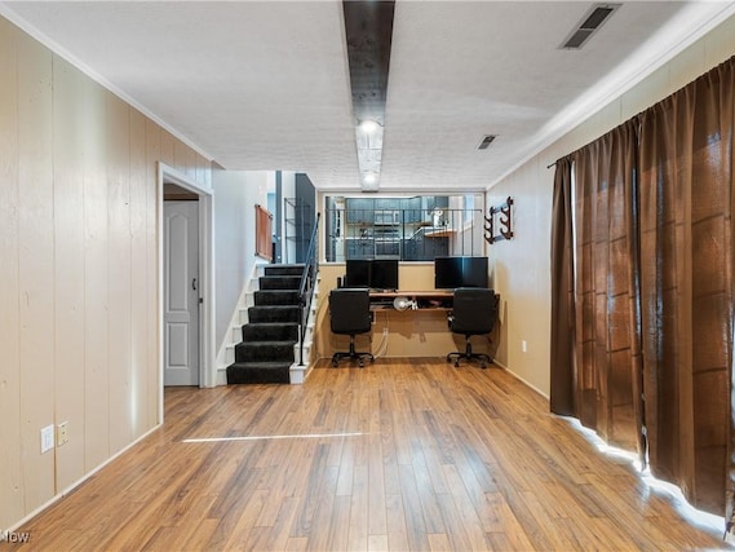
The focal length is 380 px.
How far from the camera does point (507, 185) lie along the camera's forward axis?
15.7 ft

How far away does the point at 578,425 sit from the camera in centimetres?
297

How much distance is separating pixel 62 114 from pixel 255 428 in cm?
243

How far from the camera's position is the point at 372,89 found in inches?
96.4

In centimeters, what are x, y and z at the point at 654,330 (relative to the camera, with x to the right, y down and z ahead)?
(158, 30, 209)

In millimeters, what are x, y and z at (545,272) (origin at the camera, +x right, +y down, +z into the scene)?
(1725, -38, 3678)

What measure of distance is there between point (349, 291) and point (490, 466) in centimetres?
288

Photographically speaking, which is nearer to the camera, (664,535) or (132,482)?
(664,535)

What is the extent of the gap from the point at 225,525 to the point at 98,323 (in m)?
1.46

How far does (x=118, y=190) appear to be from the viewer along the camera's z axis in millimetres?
2594

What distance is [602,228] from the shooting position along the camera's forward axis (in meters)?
2.59

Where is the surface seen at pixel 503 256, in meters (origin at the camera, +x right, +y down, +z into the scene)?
(1.77, -0.25, 4.95)

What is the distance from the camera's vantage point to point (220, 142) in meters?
3.63

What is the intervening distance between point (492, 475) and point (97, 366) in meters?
2.50

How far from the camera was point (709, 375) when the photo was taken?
1736 millimetres

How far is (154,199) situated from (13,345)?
1501 mm

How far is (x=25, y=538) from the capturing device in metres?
1.76

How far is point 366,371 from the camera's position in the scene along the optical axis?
4.86 meters

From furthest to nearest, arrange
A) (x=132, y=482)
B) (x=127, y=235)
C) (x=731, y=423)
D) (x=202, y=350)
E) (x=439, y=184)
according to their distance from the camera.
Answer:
(x=439, y=184) > (x=202, y=350) > (x=127, y=235) > (x=132, y=482) > (x=731, y=423)

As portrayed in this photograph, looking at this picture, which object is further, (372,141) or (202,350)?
(202,350)

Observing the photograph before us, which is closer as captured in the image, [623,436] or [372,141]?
[623,436]

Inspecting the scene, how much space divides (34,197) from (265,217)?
4.56 meters

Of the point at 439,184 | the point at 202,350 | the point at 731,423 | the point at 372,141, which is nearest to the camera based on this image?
the point at 731,423
